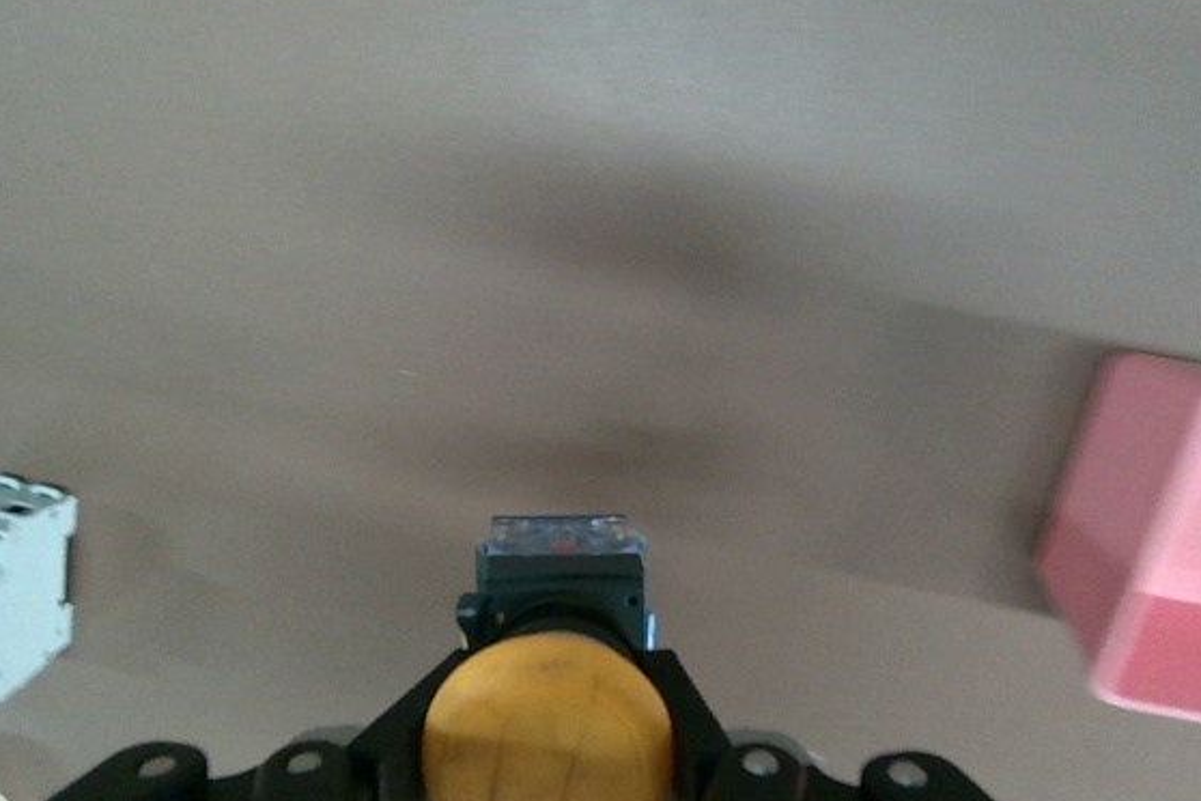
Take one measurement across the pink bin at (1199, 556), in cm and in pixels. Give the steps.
Actual size ≈ 11.5 cm
Edge pixels: (1171, 360), (1171, 715)
Size in the image = 715 − 360 = 355 px
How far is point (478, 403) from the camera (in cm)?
32.1
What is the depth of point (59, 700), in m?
0.369
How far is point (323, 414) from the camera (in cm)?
32.5
